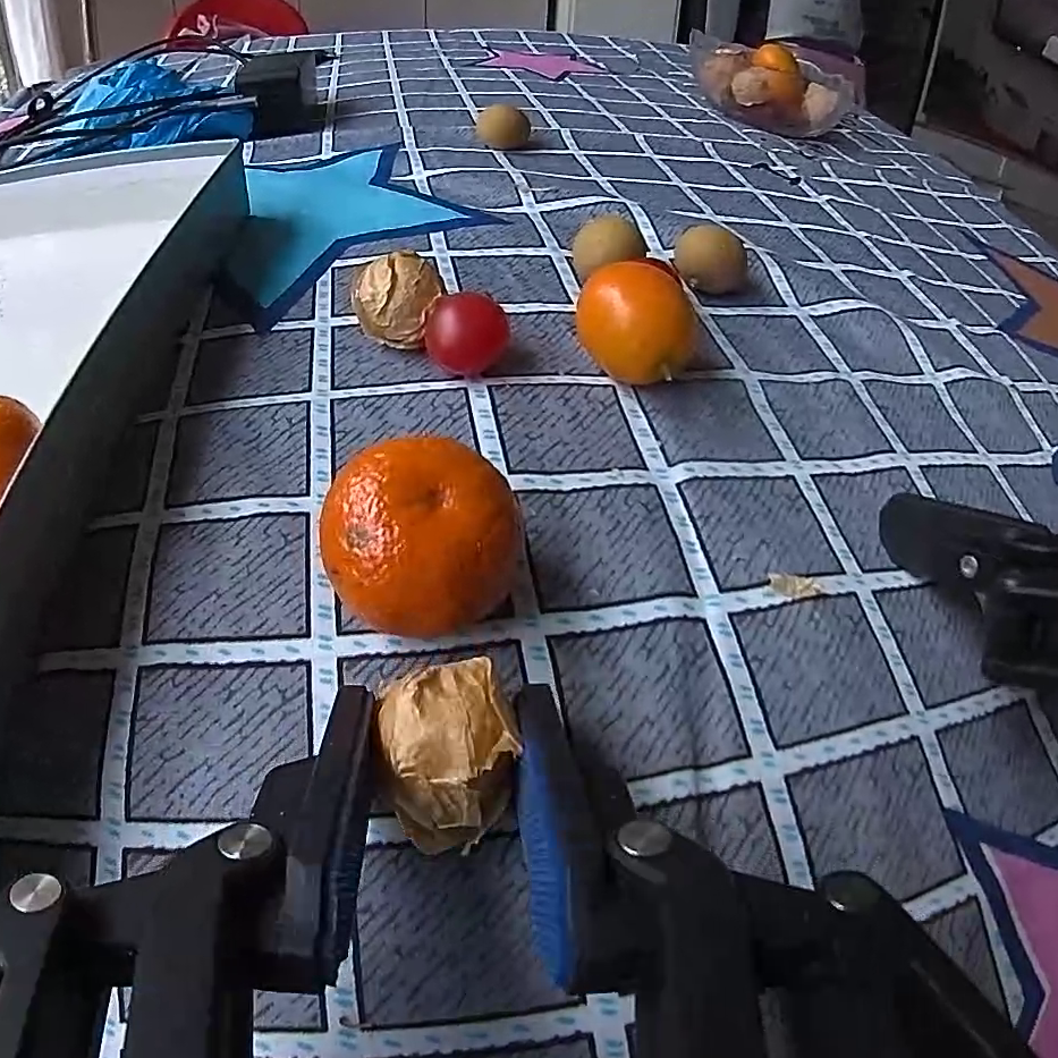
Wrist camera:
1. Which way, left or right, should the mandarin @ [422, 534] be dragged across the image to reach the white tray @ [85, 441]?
Left
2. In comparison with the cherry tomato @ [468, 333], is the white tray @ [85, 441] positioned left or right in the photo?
Left
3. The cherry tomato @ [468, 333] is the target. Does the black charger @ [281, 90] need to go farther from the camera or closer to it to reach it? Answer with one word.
Closer
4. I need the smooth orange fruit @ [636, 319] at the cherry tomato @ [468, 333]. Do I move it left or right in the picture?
Left
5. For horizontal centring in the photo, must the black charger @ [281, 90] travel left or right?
Right
